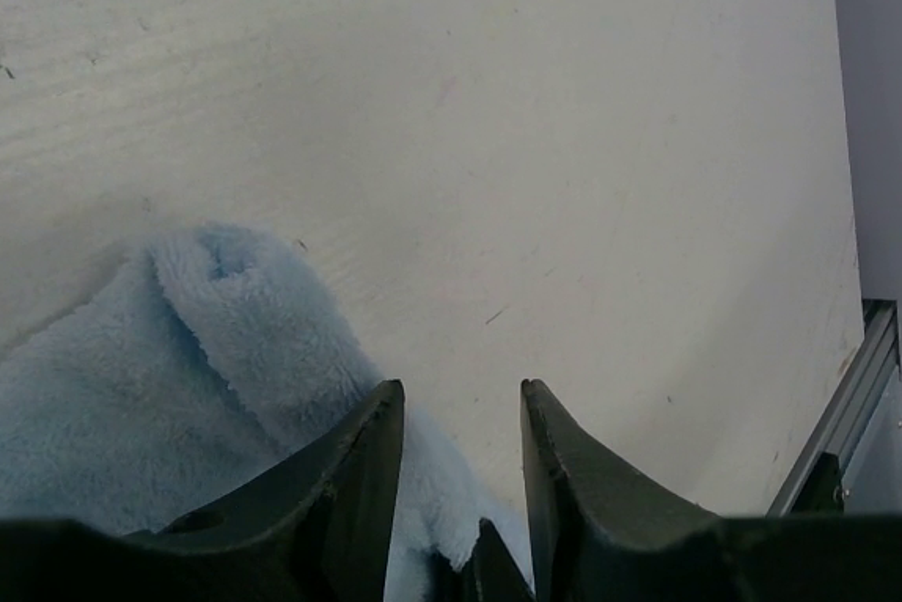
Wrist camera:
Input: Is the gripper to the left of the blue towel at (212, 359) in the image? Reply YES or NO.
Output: NO
